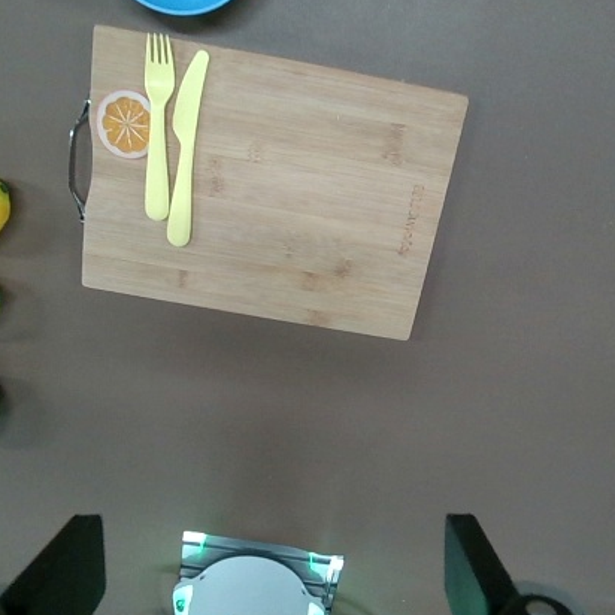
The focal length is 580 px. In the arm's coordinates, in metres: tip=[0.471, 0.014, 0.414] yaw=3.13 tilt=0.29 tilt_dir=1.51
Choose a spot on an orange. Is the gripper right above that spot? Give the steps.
Orange: pixel (123, 114)
Spot straight below the gripper: (305, 215)
Offset right in the picture ≈ -0.155 m
Offset up in the picture ≈ 0.094 m
Picture right, in the arm's axes = (cos(yaw), sin(yaw)) = (cos(3.13), sin(3.13)) = (-1.000, 0.012)
Picture up, in the arm's axes = (-sin(yaw), cos(yaw)) = (-0.012, -1.000)
Move = offset right × picture right + offset up × picture up = -0.155 × (-1.000, 0.012) + 0.094 × (-0.012, -1.000) = (0.154, -0.096) m
New position = tip + move = (0.471, 0.014) + (0.154, -0.096) = (0.625, -0.082) m
Length of the move = √(0.154² + (-0.096)²) = 0.181 m
Lined up (within 0.02 m)? 0.181 ≥ 0.02, so no
